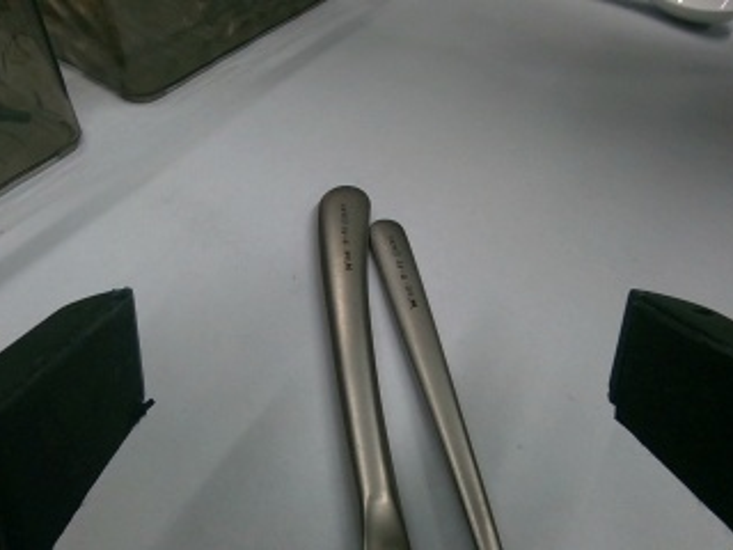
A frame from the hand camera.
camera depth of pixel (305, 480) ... 4.8 inches
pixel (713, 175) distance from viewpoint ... 8.9 inches
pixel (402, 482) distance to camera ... 4.9 inches
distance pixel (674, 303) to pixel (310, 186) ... 5.0 inches
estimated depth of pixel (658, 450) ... 3.3 inches
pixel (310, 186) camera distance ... 7.2 inches
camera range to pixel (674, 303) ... 3.3 inches
